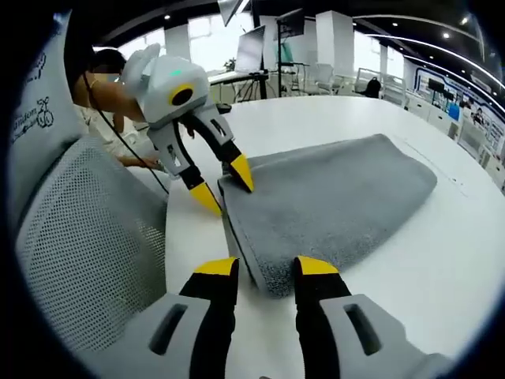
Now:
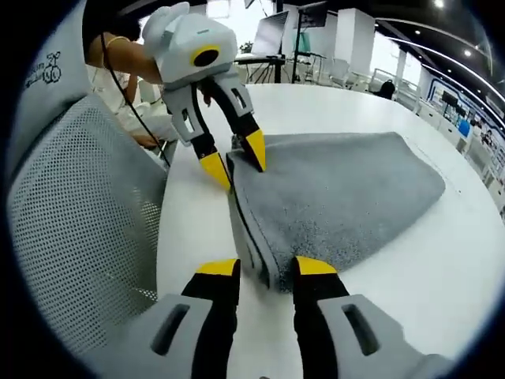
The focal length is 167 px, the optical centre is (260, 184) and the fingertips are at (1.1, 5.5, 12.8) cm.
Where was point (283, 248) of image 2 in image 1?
[276, 262]
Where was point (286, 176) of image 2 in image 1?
[274, 194]
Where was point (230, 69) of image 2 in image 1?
[206, 102]
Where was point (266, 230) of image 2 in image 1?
[257, 247]
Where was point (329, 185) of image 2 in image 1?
[316, 197]
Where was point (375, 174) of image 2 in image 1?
[362, 179]
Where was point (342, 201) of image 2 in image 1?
[331, 212]
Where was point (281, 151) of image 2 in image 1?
[267, 171]
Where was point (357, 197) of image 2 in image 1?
[345, 206]
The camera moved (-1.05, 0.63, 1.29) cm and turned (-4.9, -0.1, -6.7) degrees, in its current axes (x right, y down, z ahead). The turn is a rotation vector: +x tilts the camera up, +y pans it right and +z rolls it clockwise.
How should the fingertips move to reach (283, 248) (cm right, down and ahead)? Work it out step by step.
Match in image 1: (276, 262)
Lens distortion: small
Without the rotation = (276, 262) rotated by (4.9, 0.1, 6.7) degrees = (268, 247)
Disparity in x = 268 - 283 = -15 px
Pixels from centre = 268 - 260 = 8 px
Depth = (focal length * move right - pixels from centre * move ahead) / disparity = (167 * (-1.05) - 8 * 1.29) / (-15) = (-175.35 - 10.32) / (-15) = -185.67 / (-15) = 12.4 cm
Right of the camera: about 1.8 cm
Down from the camera: about 5.1 cm
From the fingertips = (right, down, depth) - fingertips = (1.8, 5.1, 12.4) - (1.1, 5.5, 12.8) = (0.7, -0.4, -0.4) cm
Between the fingers? yes
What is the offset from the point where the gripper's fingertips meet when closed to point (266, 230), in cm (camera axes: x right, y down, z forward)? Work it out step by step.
Match in image 1: (257, 247)
Lens distortion: too large to triangulate
Depth by eye: about 14.2 cm
Right of the camera = (x - centre x) * depth / focal length = (266 - 260) * 14.2 / 167 = 0.5 cm
Down from the camera = (y - centre y) * depth / focal length = (230 - 184) * 14.2 / 167 = 3.9 cm
From the fingertips = (right, down, depth) - fingertips = (0.5, 3.9, 14.2) - (1.1, 5.5, 12.8) = (-0.6, -1.6, 1.4) cm
Between the fingers? maybe
